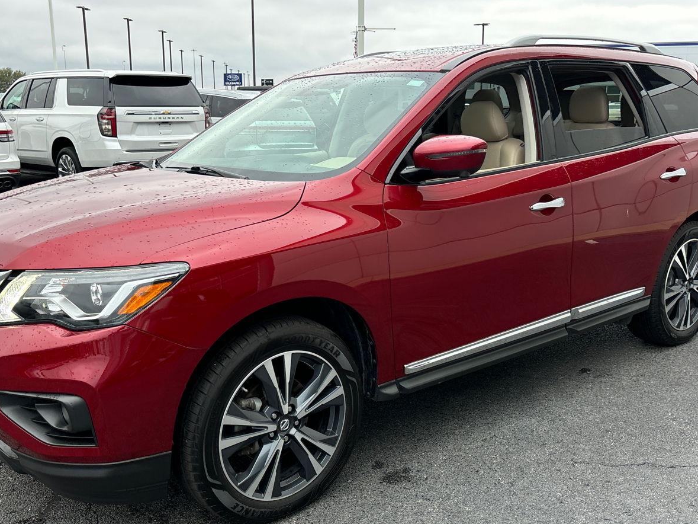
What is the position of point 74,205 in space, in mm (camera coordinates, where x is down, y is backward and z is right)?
(-210, -2676, -1028)

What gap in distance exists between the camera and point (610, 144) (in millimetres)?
3897

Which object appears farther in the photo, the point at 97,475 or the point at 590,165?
the point at 590,165

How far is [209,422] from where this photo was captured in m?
2.39

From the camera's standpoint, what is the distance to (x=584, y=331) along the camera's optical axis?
381 cm

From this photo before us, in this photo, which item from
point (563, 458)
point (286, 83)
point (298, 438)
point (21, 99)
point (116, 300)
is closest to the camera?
point (116, 300)

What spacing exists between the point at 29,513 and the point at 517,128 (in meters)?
2.75

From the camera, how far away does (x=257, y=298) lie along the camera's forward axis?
2.44m

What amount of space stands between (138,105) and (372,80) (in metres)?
8.04

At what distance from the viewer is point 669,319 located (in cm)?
450

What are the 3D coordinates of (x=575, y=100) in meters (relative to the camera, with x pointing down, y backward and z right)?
(-0.86, -3.91, 1.20)

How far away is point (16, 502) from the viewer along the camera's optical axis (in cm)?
279

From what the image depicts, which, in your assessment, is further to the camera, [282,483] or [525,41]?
[525,41]

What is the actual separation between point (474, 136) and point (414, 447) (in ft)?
4.95

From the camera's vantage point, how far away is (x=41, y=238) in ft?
7.73

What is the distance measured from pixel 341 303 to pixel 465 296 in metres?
0.65

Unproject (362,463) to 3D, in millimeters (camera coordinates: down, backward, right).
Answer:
(881, -3143, 56)

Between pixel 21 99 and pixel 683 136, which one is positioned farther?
pixel 21 99

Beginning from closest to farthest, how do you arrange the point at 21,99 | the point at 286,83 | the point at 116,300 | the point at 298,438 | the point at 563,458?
the point at 116,300, the point at 298,438, the point at 563,458, the point at 286,83, the point at 21,99

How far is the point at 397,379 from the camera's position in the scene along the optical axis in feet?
9.82

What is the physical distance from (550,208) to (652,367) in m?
1.48

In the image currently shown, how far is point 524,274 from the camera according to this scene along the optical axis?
11.1 feet

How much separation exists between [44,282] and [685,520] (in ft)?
8.00
